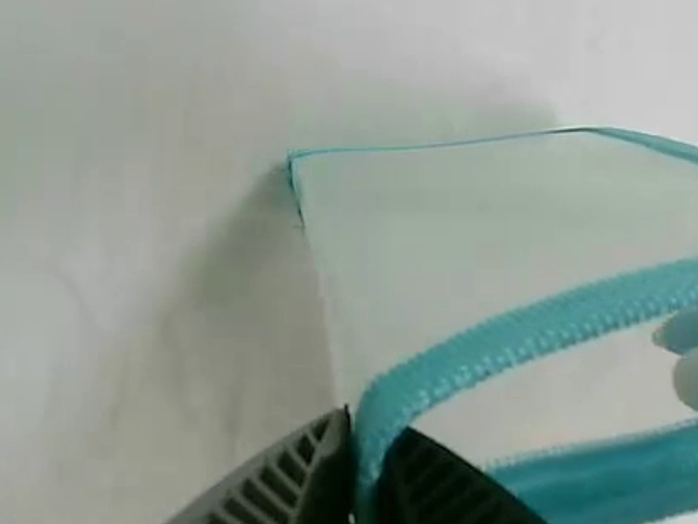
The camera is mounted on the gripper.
[INFO] measured depth of the spot at pixel <482, 38>: 0.332 m
[INFO] camera depth of the spot at pixel <92, 272>: 0.305 m
[INFO] estimated 3D distance, the spot at pixel <482, 38> to the spot at pixel <185, 103>: 0.130 m
[INFO] camera range to the spot at pixel <384, 403>: 0.118 m
[INFO] the spot at pixel <286, 109> → the spot at pixel <333, 501> length: 0.227 m
[INFO] range to the spot at pixel <333, 501>: 0.118 m
[INFO] the spot at pixel <506, 0> camera distance: 0.335 m
[INFO] depth to the spot at pixel <185, 103>: 0.318 m
